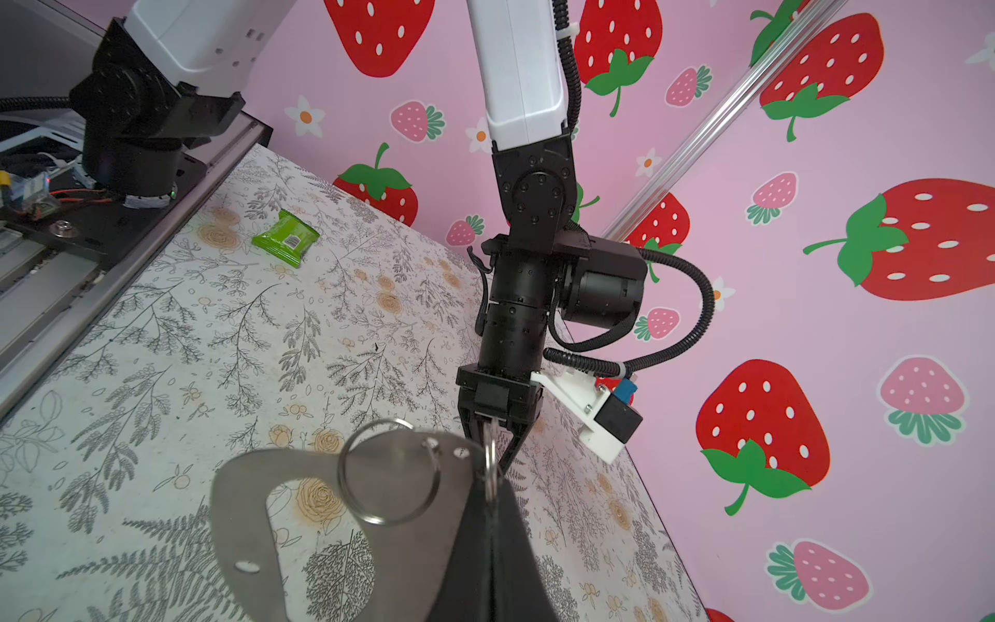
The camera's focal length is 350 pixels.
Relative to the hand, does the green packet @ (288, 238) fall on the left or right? My answer: left.
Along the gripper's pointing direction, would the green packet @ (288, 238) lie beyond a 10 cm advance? Yes
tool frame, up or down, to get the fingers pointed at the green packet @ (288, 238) It's down in the gripper's frame.
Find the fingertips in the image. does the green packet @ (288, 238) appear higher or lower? The green packet @ (288, 238) is higher in the image.
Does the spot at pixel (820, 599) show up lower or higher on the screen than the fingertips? The spot at pixel (820, 599) is lower in the shot.
